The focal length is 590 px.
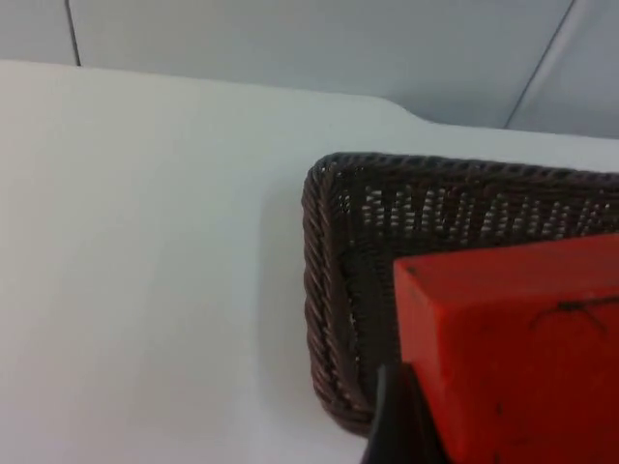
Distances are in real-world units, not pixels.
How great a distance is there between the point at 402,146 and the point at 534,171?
12.7 centimetres

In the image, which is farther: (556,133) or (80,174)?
(556,133)

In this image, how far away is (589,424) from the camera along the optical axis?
0.272 ft

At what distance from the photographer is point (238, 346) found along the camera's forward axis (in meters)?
0.377

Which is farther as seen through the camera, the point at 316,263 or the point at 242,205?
the point at 242,205

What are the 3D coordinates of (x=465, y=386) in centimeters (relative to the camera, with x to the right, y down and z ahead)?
(2.1, 2.0, 8.4)

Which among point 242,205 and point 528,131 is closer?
point 242,205

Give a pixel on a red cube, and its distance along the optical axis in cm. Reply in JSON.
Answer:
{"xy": [513, 354], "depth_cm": 8.2}

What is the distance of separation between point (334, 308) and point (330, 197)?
0.284ft

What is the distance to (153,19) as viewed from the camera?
18.75 inches

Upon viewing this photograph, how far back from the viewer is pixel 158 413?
344mm

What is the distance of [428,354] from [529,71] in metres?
0.503

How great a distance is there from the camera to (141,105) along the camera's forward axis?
1.616ft

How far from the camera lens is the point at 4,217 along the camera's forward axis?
40.7cm

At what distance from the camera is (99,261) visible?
398 millimetres

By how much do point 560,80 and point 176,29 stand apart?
342mm

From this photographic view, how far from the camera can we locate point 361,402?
291 mm

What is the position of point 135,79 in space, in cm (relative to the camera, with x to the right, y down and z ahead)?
(-15.1, -14.0, 51.0)
